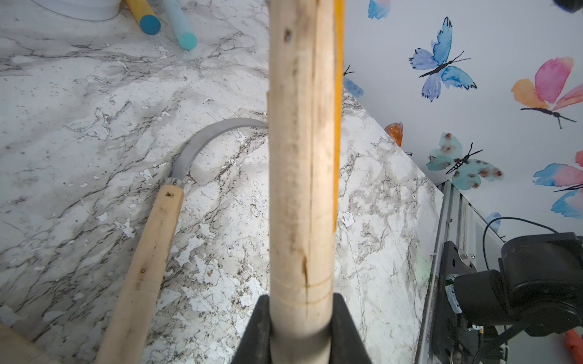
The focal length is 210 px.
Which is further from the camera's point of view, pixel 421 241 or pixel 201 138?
pixel 421 241

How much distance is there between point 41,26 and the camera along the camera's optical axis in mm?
224

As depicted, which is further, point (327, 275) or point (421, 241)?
point (421, 241)

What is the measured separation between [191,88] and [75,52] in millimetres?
112

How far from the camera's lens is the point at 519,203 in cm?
47.0

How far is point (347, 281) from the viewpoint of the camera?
250 millimetres

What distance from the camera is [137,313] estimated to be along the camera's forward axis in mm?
136

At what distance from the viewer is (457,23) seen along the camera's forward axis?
1.303ft

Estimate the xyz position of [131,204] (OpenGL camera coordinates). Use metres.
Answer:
(-0.140, -0.018, -0.185)

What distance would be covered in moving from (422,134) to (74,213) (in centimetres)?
61.6

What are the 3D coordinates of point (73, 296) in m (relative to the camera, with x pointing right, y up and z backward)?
(-0.149, -0.073, -0.143)

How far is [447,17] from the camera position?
0.401m

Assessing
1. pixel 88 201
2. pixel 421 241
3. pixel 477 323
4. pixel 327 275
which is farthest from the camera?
pixel 421 241

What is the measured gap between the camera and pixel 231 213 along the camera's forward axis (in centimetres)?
22.3

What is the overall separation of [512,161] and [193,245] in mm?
620

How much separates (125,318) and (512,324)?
38.6 cm

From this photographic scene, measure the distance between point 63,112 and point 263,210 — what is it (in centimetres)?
20.4

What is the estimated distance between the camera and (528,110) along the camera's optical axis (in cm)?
39.6

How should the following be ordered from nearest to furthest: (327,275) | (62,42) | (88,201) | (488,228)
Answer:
(327,275), (88,201), (62,42), (488,228)

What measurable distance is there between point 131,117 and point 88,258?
0.136 metres

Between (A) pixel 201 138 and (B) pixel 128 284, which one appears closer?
(B) pixel 128 284

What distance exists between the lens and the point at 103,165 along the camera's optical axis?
18.9 centimetres

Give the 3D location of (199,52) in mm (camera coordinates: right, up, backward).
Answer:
(-139, 183, -321)
